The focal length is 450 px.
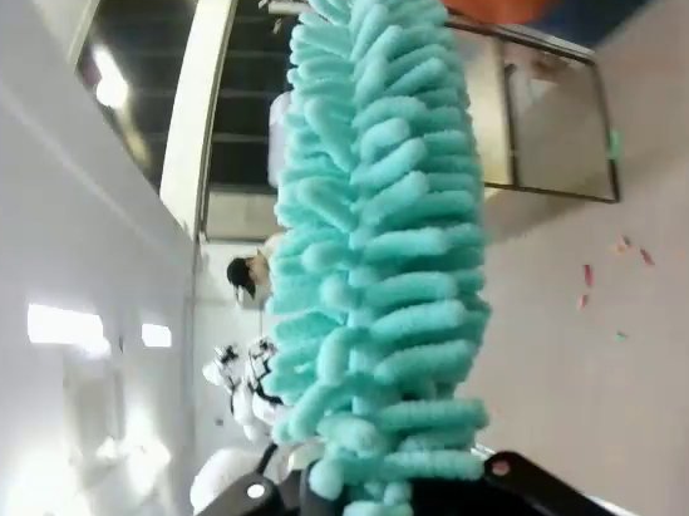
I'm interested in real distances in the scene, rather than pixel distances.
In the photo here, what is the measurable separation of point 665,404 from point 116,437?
141.00 inches

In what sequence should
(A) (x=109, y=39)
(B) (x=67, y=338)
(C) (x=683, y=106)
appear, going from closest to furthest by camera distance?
(C) (x=683, y=106)
(B) (x=67, y=338)
(A) (x=109, y=39)

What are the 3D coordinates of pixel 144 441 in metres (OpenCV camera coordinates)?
(-1.834, 1.644, 3.601)

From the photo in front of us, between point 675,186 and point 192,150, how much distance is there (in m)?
5.246

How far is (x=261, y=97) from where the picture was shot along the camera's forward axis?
526.0 cm

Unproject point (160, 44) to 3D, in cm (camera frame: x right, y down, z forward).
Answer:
(-227.8, -262.2, 480.9)

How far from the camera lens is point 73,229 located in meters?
2.459

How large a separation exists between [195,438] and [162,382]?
140.7 cm

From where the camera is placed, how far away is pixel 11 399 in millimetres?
1736

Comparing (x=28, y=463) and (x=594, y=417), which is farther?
(x=28, y=463)

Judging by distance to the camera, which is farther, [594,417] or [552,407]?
[552,407]

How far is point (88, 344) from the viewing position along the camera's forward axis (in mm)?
2669

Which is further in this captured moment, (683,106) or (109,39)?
(109,39)

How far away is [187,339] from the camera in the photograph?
5.094 metres

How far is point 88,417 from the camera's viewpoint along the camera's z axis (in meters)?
2.576

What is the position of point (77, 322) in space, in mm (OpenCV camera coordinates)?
(-1715, 392, 2523)

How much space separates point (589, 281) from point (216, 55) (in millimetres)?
5472

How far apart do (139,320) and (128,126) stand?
8.482 ft

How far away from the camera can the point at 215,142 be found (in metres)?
5.223

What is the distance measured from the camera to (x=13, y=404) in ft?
5.721

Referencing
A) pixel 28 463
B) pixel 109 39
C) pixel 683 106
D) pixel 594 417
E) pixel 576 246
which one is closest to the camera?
pixel 683 106

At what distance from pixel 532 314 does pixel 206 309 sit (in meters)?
5.068

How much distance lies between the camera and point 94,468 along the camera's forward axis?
8.422 ft
